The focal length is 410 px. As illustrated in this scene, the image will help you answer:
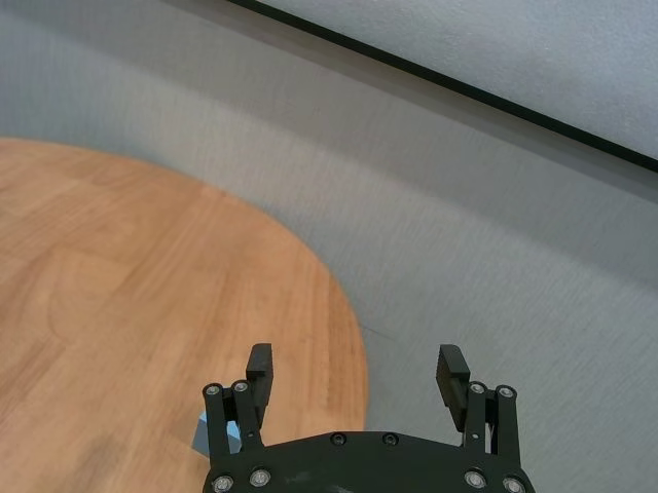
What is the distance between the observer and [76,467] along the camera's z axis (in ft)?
0.736

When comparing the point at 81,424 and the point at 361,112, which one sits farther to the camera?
the point at 361,112

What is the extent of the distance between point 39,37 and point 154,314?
1.642 ft

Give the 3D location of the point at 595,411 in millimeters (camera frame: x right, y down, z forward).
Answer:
(382, 233, 574)

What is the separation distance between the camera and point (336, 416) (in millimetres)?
313

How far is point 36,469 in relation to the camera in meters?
0.217

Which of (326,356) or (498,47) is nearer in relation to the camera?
(326,356)

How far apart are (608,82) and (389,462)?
461 millimetres

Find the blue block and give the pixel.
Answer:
(200, 440)

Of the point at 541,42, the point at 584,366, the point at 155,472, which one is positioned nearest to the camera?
the point at 155,472

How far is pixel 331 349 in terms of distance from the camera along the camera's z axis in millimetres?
376

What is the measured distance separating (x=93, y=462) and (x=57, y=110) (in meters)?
0.580

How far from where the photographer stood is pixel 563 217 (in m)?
0.484

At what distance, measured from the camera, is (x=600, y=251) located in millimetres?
487

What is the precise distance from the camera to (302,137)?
0.531 metres

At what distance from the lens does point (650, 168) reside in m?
0.434

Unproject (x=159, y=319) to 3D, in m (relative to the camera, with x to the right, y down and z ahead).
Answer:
(-0.141, 0.059, 0.338)

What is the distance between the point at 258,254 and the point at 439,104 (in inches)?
10.82
